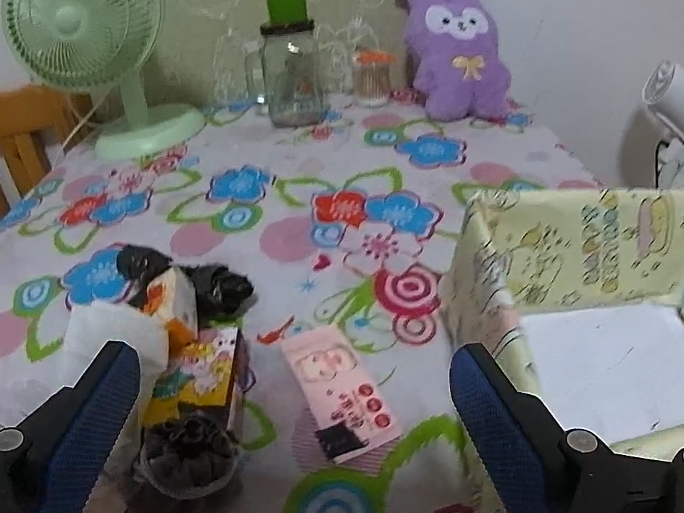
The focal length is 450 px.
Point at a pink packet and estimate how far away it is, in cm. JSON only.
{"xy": [342, 402], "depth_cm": 23.0}
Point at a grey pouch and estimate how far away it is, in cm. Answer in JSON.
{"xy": [186, 456], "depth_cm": 16.5}
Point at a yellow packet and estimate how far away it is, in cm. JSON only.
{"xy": [201, 377], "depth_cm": 23.7}
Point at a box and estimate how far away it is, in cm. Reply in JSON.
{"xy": [653, 311], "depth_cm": 23.0}
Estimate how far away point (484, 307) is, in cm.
17.3
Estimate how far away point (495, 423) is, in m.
0.083
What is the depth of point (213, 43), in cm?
66.3
